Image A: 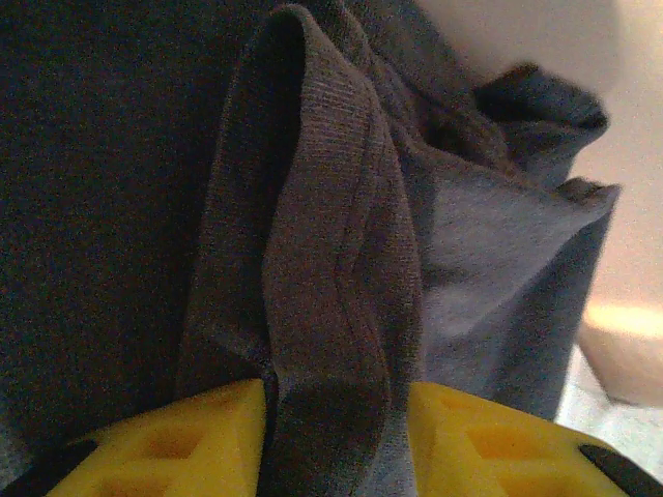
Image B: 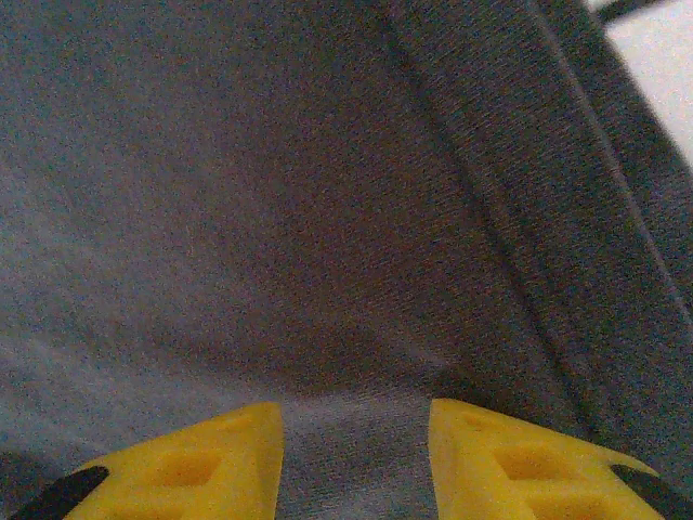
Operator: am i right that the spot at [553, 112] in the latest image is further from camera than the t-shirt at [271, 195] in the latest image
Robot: Nope
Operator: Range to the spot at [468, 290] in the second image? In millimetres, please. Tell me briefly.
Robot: Looks like 88 millimetres.
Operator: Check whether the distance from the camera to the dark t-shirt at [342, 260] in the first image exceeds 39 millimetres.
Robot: Yep
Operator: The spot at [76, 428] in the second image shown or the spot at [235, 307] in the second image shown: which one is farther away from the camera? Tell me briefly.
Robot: The spot at [76, 428] in the second image shown, it's more distant.
